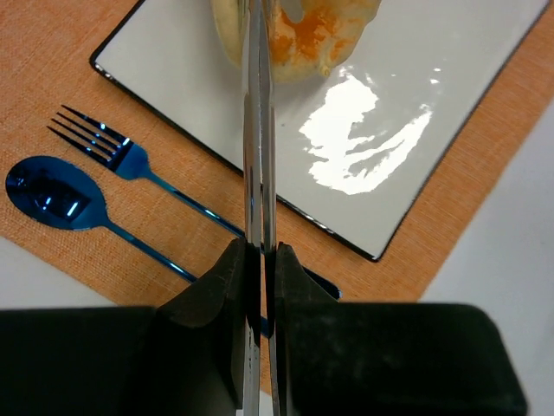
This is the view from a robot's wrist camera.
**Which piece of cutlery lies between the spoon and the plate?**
The fork.

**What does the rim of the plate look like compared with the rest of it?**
The plate has a thin dark edge around its pale, glossy surface.

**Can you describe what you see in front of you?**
I'm looking down at a table with an orange mat on a pale surface. A glossy white plate with a dark rim holds a pale yellow item with orange patches, partly hidden behind my gripper. A shiny blue fork and spoon lie beside the plate.

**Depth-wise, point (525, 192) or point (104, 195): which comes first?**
point (104, 195)

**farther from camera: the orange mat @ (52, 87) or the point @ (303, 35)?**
orange mat

